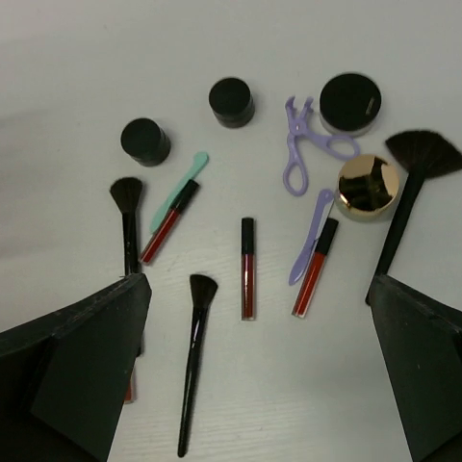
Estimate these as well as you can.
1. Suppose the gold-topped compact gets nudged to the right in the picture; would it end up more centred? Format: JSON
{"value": "no"}
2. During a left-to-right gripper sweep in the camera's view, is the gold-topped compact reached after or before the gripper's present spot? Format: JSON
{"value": "after"}
